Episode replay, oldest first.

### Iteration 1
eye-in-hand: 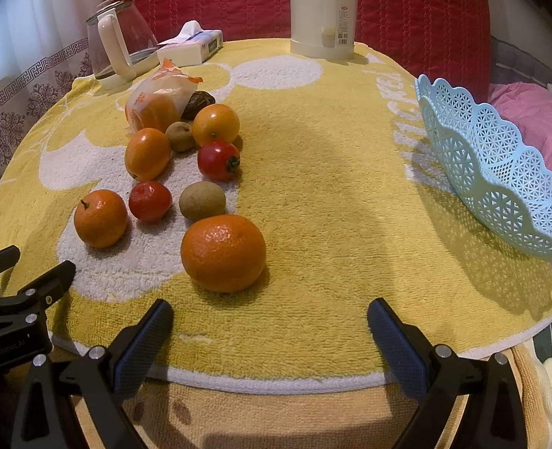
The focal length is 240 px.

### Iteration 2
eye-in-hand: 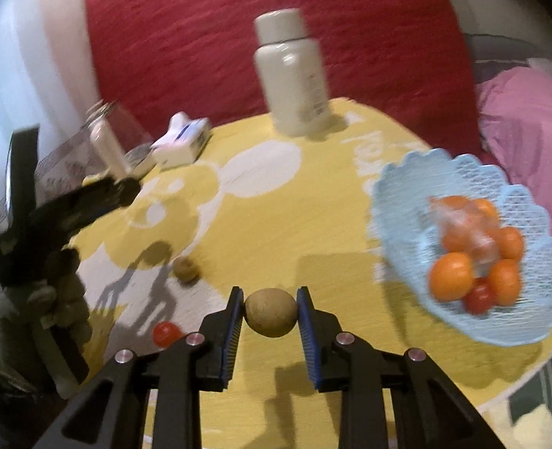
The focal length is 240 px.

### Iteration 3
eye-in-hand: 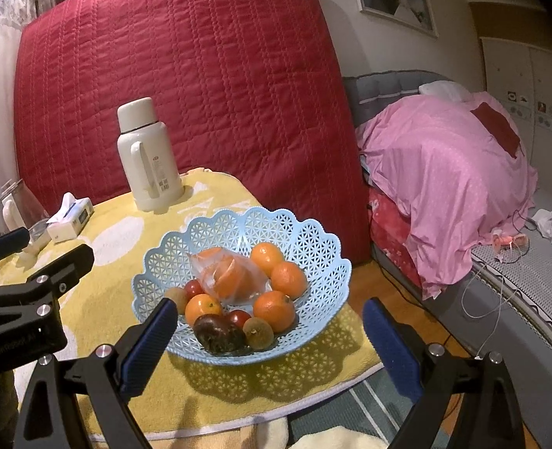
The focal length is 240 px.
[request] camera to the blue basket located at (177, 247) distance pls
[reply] 0.274 meters.
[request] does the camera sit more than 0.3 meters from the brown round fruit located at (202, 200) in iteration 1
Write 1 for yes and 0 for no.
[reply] 0
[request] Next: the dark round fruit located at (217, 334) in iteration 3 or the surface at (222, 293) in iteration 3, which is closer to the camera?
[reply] The dark round fruit located at (217, 334) in iteration 3.
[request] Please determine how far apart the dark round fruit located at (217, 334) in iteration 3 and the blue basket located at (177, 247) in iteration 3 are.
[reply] 0.145 meters.
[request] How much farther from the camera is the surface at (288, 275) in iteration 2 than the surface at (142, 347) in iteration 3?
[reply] 0.146 meters.
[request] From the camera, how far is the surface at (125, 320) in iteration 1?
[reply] 0.101 meters.
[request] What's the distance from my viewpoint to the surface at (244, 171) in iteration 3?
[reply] 1.014 meters.
